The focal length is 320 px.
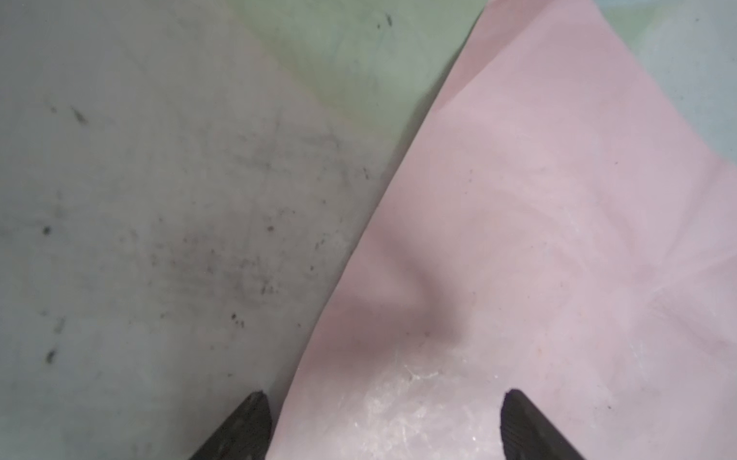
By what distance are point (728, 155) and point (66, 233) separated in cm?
25.9

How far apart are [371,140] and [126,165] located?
6.5 cm

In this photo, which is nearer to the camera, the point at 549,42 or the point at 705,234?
the point at 549,42

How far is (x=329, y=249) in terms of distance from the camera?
10.2cm

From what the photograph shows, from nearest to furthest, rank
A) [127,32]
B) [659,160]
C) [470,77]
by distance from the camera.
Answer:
1. [127,32]
2. [470,77]
3. [659,160]

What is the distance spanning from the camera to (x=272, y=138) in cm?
9.5

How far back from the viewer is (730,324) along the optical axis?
0.146 meters

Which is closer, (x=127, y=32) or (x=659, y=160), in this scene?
(x=127, y=32)

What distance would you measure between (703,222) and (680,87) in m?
0.058

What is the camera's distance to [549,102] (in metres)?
0.117

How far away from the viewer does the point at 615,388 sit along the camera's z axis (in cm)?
12.9

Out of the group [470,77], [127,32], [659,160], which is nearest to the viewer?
[127,32]

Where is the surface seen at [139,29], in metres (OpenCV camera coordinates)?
(-0.057, -0.047, 0.085)

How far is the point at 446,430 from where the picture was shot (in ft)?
0.390

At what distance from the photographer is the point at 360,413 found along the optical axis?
11.0cm

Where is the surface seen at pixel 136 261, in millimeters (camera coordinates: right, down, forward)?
(-60, 8, 89)

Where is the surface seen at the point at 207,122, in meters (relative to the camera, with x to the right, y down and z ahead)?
(-0.043, -0.027, 0.090)

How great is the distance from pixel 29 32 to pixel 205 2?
0.039m

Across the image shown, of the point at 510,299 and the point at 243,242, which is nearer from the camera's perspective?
the point at 243,242

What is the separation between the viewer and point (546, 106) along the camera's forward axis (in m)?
0.117

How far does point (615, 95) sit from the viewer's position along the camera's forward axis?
0.412ft
